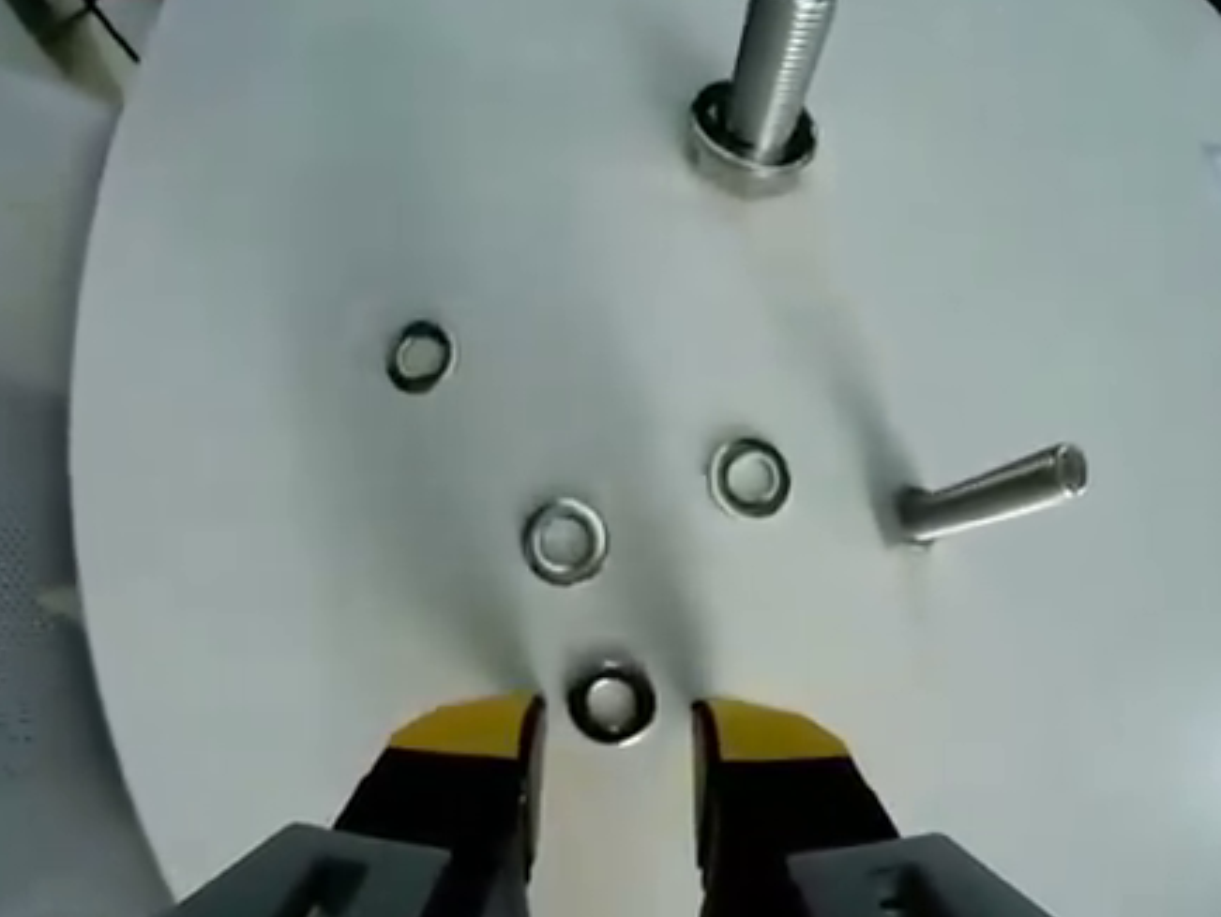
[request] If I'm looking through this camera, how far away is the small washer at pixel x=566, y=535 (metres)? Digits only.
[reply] 0.130
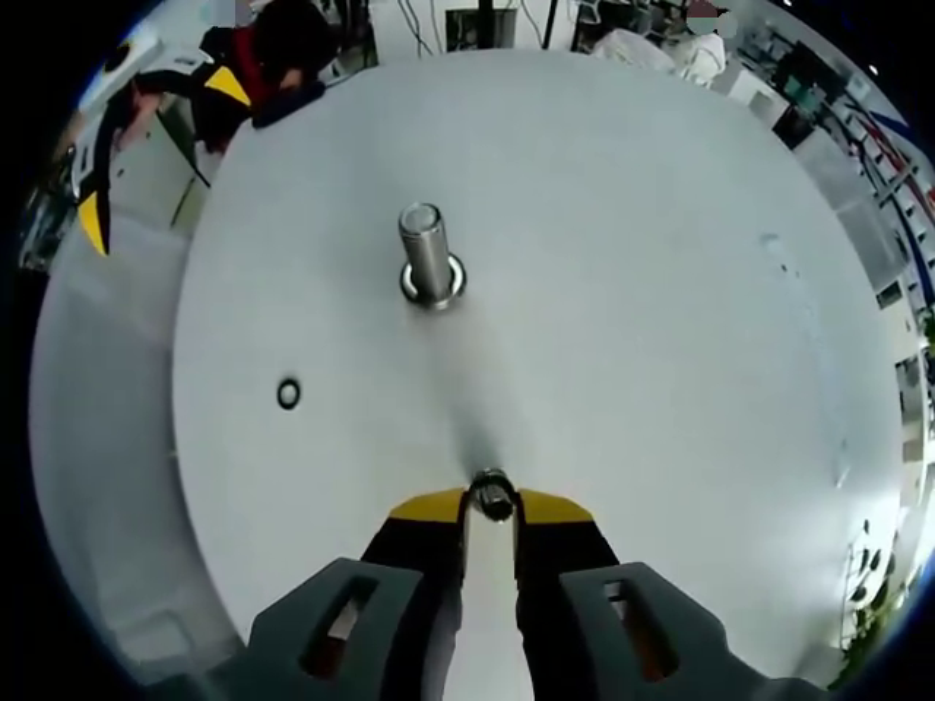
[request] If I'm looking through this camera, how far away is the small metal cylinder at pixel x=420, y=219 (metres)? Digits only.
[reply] 0.113
